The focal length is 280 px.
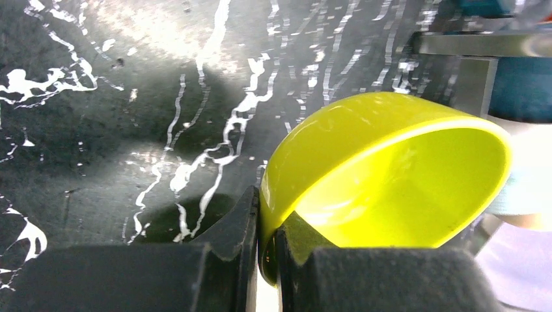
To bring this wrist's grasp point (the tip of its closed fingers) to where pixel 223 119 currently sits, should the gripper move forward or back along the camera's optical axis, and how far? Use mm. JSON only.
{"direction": "forward", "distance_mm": 52}

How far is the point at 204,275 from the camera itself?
0.04m

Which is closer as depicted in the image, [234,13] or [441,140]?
[441,140]

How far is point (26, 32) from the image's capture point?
128 millimetres

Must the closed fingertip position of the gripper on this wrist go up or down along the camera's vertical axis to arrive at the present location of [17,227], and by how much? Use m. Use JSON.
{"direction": "down", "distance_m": 0.020}

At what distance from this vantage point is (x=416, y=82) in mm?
329

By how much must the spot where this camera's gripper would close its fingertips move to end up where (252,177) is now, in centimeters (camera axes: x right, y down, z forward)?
(-1.3, -0.2, 8.5)

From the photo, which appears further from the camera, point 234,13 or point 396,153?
point 234,13

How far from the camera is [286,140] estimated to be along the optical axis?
0.373 ft

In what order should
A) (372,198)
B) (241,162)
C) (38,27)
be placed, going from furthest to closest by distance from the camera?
(241,162) → (372,198) → (38,27)

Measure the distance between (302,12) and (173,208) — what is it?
17.3 centimetres

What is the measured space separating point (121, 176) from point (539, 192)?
436 mm

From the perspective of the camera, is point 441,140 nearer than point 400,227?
Yes

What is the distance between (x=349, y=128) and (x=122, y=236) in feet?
0.55

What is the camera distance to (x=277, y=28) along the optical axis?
0.20 meters

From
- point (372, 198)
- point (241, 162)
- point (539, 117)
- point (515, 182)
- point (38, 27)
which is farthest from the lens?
point (515, 182)

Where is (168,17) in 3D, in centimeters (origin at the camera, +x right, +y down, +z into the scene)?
(-5.8, -8.1, 15.9)

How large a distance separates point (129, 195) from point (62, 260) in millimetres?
163

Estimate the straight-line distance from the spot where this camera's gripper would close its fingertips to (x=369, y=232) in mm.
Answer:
67

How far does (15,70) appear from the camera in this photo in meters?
0.13

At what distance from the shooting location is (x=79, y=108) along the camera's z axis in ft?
0.49

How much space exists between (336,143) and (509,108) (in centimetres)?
28.5

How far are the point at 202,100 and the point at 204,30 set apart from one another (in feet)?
0.14

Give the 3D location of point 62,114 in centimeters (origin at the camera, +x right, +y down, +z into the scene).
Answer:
(-11.0, -2.3, 14.6)

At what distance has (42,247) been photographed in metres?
0.16

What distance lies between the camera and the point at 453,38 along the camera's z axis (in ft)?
0.89

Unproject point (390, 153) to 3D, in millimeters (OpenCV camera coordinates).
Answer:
(66, -3, 155)
